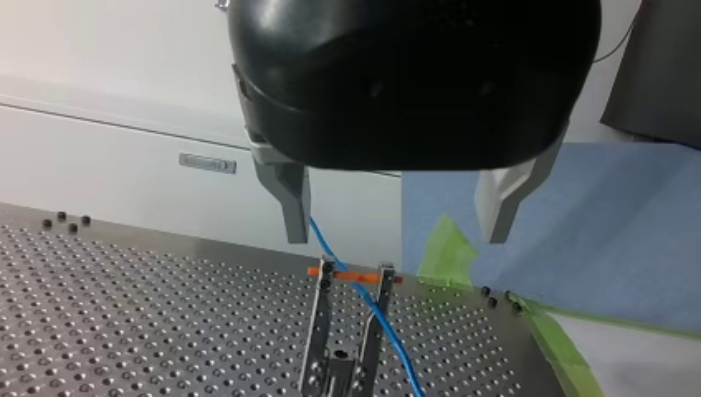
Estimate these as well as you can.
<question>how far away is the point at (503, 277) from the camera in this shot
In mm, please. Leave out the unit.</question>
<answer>828</answer>
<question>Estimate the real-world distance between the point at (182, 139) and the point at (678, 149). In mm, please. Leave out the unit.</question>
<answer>1011</answer>
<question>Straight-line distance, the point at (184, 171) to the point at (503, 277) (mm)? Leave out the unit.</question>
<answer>681</answer>
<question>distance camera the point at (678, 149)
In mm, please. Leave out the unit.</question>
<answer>1011</answer>
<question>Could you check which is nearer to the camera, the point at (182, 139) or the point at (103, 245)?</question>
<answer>point at (103, 245)</answer>
